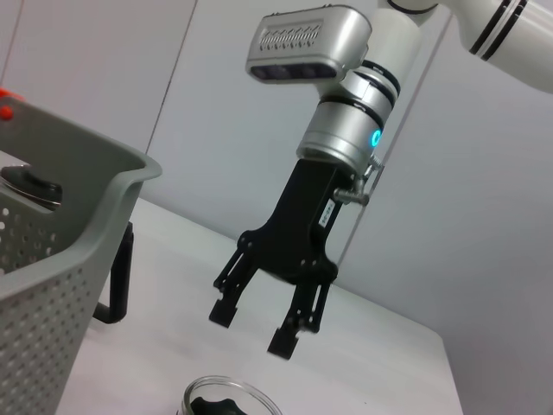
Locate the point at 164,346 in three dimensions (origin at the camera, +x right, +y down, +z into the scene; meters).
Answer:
(-0.102, 0.129, 0.507)

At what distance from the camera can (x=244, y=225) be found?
924 millimetres

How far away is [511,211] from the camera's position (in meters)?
0.824

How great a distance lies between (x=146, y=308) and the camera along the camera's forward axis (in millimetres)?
567

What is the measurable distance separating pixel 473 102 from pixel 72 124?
65.5 cm

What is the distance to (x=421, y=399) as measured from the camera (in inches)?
24.24

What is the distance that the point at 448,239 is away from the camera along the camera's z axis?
85.2 cm

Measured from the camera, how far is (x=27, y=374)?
258 millimetres

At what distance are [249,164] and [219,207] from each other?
0.094 m

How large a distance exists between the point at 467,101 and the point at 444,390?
432 mm

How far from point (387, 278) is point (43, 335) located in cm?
69.7

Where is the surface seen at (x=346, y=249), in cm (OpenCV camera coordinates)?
(12.9, 6.4, 89.2)

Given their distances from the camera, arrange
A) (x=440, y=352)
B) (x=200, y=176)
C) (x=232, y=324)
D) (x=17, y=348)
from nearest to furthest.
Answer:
1. (x=17, y=348)
2. (x=232, y=324)
3. (x=440, y=352)
4. (x=200, y=176)

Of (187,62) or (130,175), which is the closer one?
(130,175)

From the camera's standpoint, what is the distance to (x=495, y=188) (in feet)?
2.709

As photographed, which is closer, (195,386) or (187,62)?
(195,386)

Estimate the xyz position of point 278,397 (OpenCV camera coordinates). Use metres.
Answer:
(0.007, 0.175, 0.498)

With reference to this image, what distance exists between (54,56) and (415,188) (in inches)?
26.18

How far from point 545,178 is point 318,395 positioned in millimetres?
518

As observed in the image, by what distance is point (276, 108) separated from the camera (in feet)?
2.898

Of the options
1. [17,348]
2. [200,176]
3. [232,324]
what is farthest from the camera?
[200,176]

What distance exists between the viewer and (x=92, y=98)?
3.085 ft

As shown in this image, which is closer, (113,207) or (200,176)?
(113,207)
